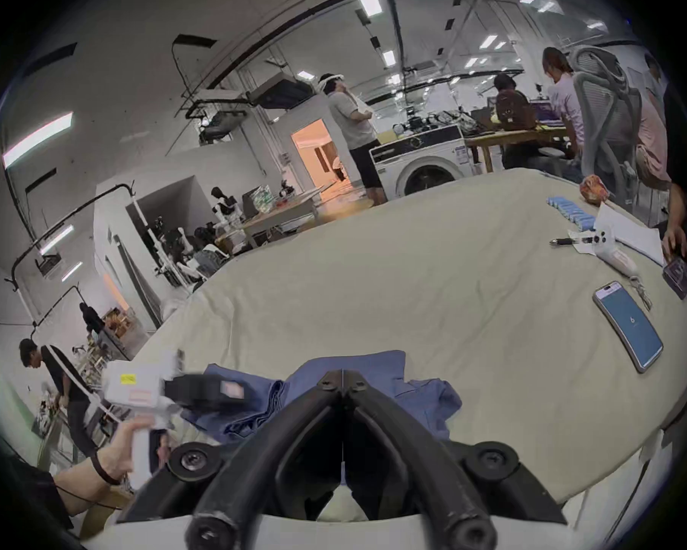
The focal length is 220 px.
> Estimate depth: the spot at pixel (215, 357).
about 44.8 cm
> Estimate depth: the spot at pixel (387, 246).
about 58.6 cm
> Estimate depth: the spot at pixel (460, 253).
about 41.3 cm
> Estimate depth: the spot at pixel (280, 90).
about 377.9 cm
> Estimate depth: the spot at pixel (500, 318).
about 24.7 cm
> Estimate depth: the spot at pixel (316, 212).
about 149.3 cm
